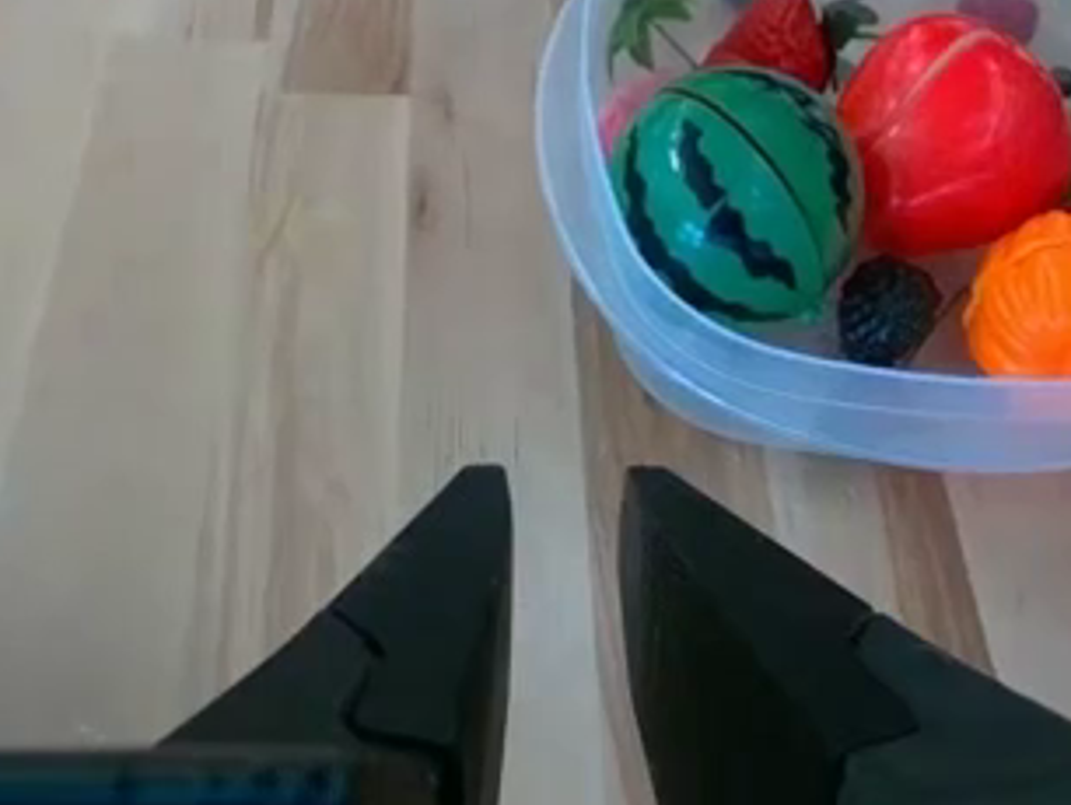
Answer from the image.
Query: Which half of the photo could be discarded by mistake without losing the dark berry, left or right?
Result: left
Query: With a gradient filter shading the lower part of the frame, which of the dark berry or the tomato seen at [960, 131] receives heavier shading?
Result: the dark berry
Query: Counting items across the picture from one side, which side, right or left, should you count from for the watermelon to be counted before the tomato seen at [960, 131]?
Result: left
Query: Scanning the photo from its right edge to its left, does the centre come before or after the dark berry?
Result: after
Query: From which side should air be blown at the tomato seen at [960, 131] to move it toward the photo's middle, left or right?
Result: right
